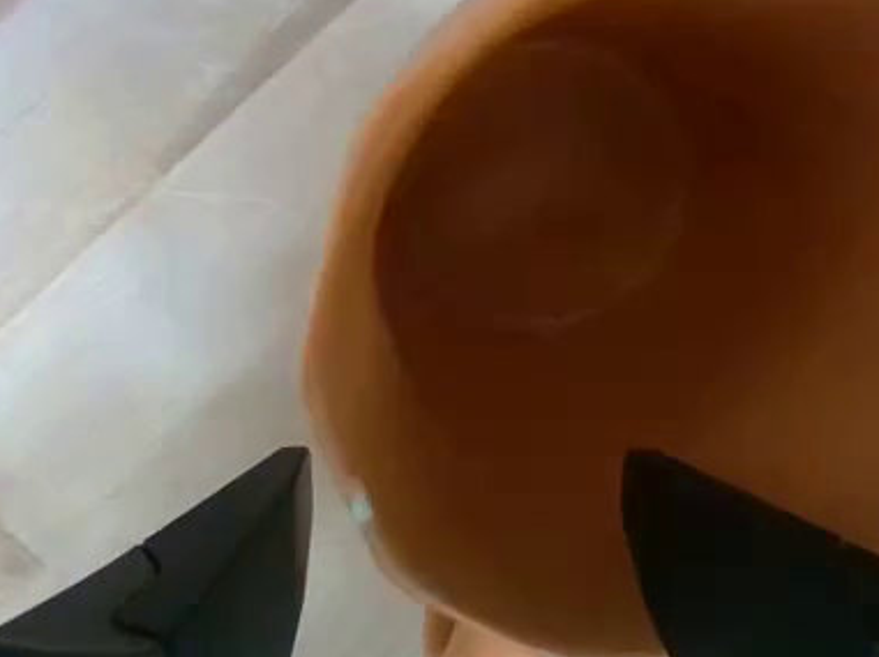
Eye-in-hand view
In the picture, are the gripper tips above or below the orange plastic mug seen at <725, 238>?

below

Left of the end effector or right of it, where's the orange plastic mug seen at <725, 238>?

right

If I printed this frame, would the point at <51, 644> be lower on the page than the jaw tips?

yes

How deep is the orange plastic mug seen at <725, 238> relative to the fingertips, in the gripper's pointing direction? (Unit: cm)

5 cm

